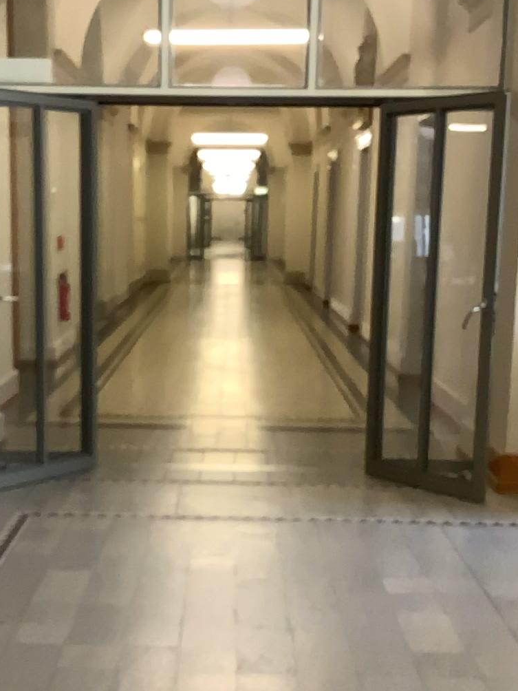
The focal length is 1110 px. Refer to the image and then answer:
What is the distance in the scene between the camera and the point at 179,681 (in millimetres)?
3526

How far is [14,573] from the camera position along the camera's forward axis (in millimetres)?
4515

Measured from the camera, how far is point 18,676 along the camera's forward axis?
3523 millimetres

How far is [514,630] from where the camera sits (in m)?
4.05

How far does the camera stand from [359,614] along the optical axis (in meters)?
4.17
